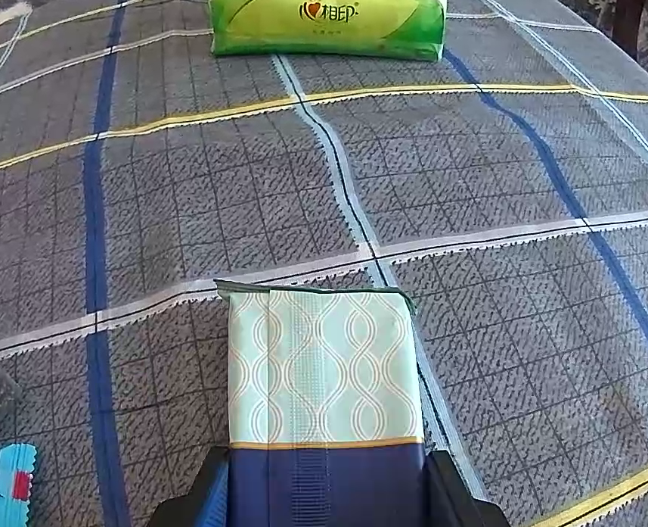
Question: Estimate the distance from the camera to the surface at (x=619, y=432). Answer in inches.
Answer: 5.1 inches

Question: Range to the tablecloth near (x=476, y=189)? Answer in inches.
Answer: 7.7 inches

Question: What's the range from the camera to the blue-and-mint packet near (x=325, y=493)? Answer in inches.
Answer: 3.9 inches

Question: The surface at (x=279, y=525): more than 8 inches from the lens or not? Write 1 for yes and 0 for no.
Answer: 0

